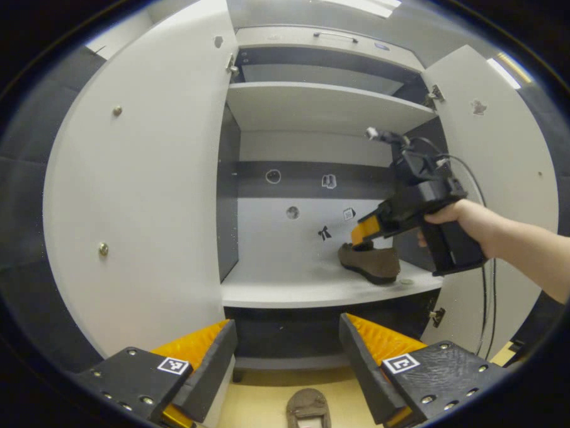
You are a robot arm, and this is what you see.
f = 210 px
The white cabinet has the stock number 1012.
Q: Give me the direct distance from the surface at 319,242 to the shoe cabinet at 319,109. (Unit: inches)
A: approximately 14.6 in
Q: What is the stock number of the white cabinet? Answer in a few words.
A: Stock number 1012
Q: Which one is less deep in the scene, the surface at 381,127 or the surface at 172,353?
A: the surface at 172,353
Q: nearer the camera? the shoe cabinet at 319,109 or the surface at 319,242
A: the shoe cabinet at 319,109
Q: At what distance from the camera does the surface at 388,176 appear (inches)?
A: approximately 20.4 in
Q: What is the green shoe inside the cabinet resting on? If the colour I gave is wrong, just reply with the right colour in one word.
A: Brown
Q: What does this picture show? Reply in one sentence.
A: A hand holds a black and orange gripper over a brown shoe inside an open white cabinet, while another shoe sits on the floor below.
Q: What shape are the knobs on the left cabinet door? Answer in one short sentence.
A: The knobs are round.
